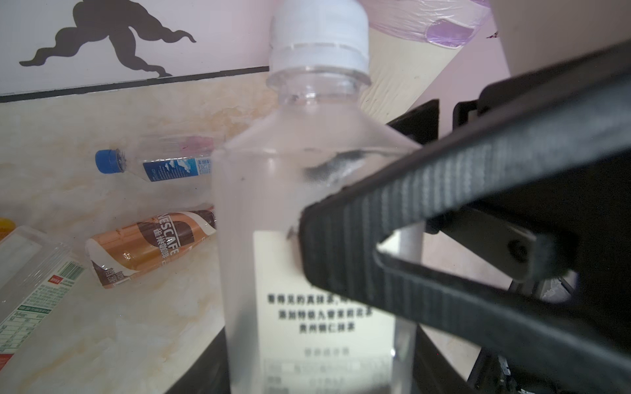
Seen from the camera, of pixel 163,237 and pixel 210,85 the further one is pixel 210,85.
A straight line from pixel 415,363 to pixel 158,32 would be 0.58 metres long.
In this image, pixel 386,79 is behind pixel 415,363 by roughly 0.32 metres.
The z-distance from the camera to pixel 169,231 is 0.26 metres.
Depth comparison of pixel 158,32 and pixel 395,26: the farther is pixel 158,32.
The actual distance between pixel 163,237 and pixel 210,85 is close to 0.34 metres.
Straight-line distance, pixel 395,26 to pixel 386,79: 0.08 metres.
